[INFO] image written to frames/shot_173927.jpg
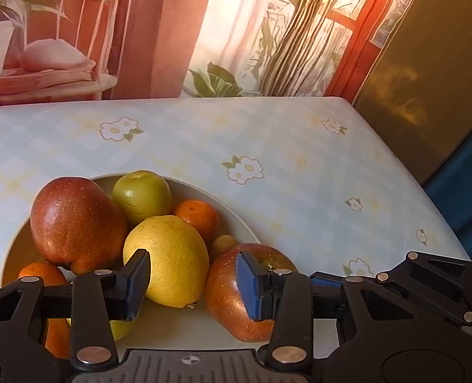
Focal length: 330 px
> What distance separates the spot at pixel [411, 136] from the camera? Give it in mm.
703 mm.
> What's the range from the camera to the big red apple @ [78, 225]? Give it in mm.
182 mm.
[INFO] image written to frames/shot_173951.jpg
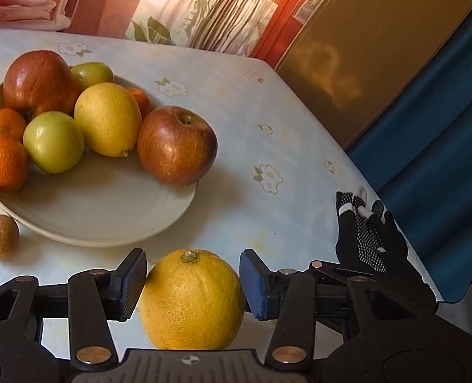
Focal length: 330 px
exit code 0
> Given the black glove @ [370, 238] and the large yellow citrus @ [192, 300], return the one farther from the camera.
The black glove.
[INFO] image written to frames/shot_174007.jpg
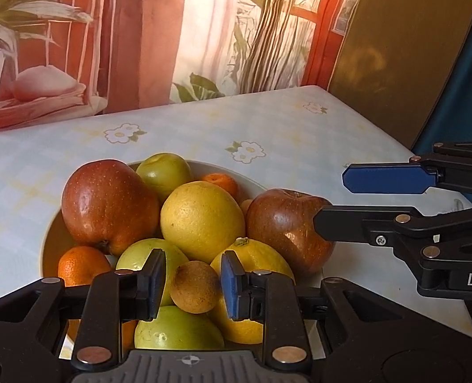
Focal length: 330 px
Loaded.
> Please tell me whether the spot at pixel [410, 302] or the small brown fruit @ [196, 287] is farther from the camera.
The spot at pixel [410, 302].
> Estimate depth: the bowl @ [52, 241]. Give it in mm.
187 mm.
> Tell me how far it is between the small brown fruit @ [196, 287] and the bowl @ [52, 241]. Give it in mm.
104 mm.
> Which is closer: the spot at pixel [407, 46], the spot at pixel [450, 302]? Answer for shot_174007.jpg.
The spot at pixel [450, 302].
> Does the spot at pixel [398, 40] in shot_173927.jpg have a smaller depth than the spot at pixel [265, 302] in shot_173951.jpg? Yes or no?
No.
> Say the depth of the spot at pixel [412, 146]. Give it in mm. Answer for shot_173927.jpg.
722 mm.
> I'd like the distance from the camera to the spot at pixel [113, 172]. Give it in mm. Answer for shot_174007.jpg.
196 mm.
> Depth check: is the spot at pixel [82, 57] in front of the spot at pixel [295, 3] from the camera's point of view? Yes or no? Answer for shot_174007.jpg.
Yes.
